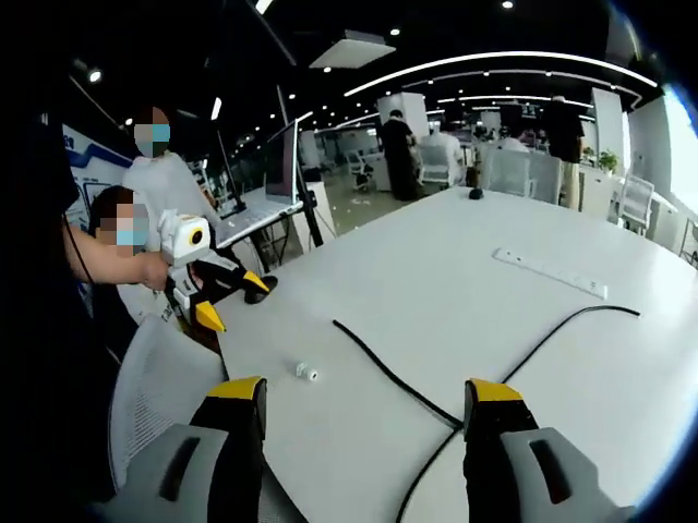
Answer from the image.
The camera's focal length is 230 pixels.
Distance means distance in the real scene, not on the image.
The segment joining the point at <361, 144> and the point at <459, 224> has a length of 524.2 centimetres.
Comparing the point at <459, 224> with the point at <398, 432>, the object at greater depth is the point at <459, 224>.
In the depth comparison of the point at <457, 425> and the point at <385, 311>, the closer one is the point at <457, 425>.
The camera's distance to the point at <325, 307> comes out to 43.6 centimetres.
